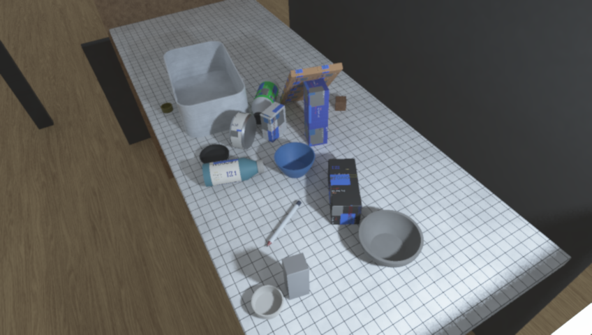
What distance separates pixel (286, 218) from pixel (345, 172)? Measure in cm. Approximately 14.9 cm
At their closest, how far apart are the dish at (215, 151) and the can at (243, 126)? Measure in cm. Approximately 1.4 cm
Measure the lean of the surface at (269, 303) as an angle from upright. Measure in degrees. Approximately 90°
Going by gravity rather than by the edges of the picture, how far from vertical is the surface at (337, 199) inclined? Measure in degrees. Approximately 90°
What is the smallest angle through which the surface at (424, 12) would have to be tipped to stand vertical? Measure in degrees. Approximately 0°
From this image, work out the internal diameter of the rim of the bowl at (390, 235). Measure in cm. Approximately 10.2 cm
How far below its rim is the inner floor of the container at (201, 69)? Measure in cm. Approximately 9.4 cm
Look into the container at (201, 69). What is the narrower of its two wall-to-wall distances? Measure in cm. Approximately 16.3 cm
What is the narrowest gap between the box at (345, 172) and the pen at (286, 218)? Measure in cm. Approximately 5.8 cm
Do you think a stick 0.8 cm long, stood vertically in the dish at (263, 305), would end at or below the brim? Yes
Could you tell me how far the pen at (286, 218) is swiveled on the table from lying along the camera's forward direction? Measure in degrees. Approximately 33°
